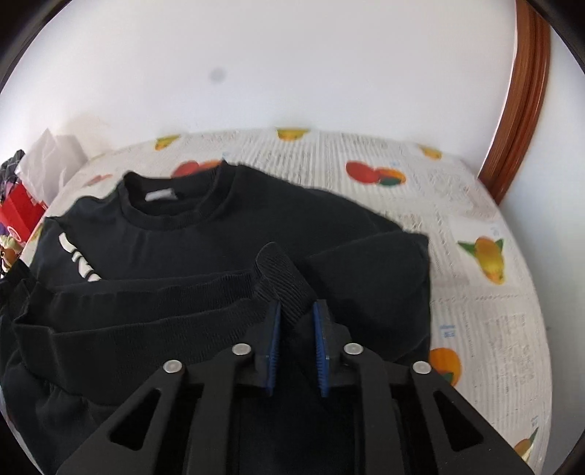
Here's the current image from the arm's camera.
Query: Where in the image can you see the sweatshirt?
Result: (x=219, y=234)
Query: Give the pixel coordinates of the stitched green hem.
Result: stitched green hem not visible
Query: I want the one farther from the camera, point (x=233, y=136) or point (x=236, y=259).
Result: point (x=233, y=136)
